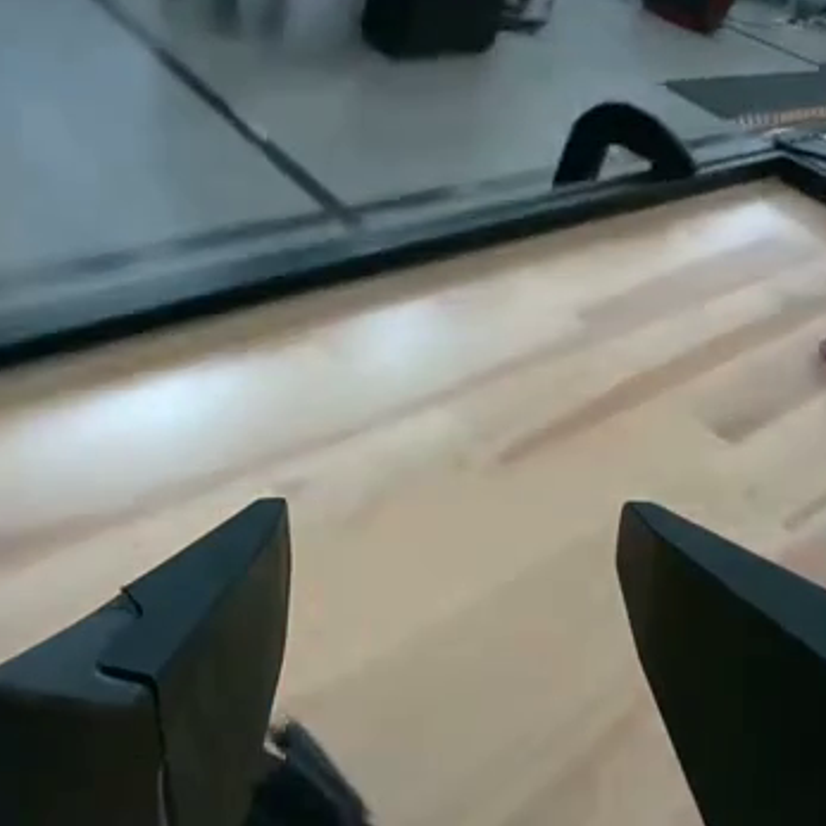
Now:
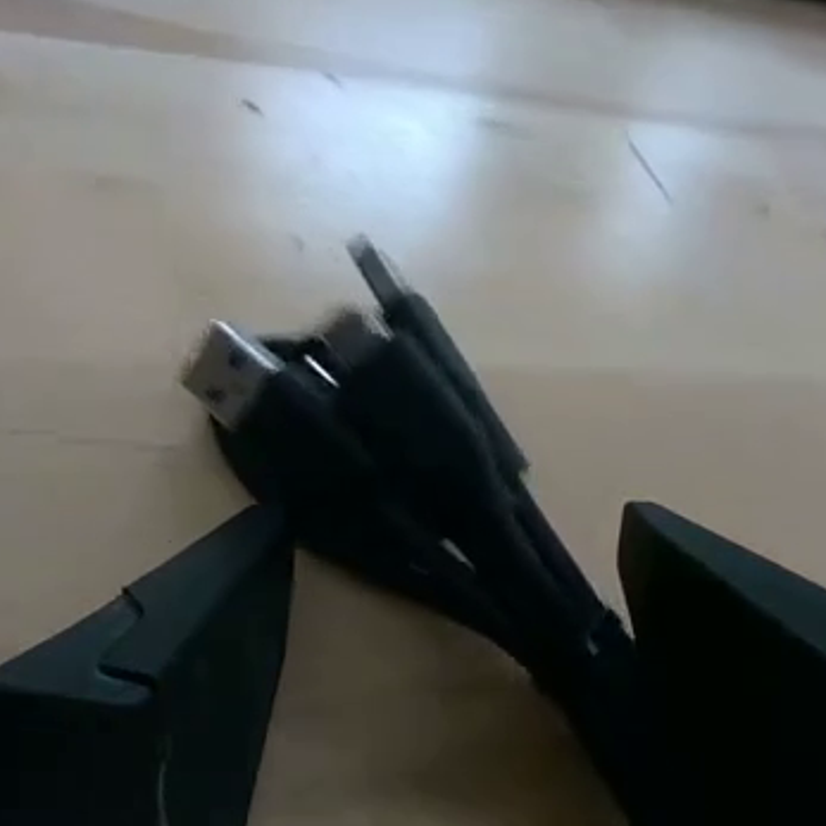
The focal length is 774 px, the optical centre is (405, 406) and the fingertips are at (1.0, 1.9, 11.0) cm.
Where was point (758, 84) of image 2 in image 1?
[435, 353]
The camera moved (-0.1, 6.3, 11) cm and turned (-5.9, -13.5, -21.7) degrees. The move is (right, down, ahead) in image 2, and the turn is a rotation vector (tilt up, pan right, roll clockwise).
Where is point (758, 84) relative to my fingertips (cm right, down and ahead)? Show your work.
In image 1: (435, 353)
Lens distortion: small
Without the rotation = (435, 353) rotated by (5.9, 13.5, 21.7) degrees = (654, 321)
Shift in y = 321 - 84 = 237 px
Pixels from centre = 321 - 406 = -85 px
Depth = (focal length * move down - pixels from centre * move ahead) / shift = (774 * 6.3 - (-85) * 11) / 237 = (4876.2 - (-935)) / 237 = 5811.2 / 237 = 24.5 cm
Right of the camera: about 11.4 cm
Down from the camera: about -10.3 cm
From the fingertips = (right, down, depth) - fingertips = (11.4, -10.3, 24.5) - (1.0, 1.9, 11.0) = (10.4, -12.2, 13.5) cm
Between the fingers? no
